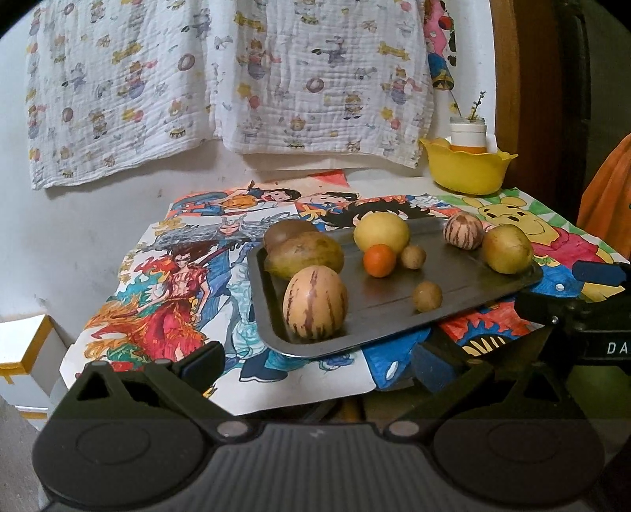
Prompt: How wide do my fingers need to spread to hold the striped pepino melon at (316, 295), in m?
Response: 0.047 m

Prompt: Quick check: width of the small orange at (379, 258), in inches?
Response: 1.4 in

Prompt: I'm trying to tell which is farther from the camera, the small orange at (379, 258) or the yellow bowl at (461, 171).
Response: the yellow bowl

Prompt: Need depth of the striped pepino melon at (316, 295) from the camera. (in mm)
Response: 202 mm

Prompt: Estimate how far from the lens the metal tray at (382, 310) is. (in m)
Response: 0.252 m

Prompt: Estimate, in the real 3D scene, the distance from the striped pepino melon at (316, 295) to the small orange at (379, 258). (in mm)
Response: 106 mm

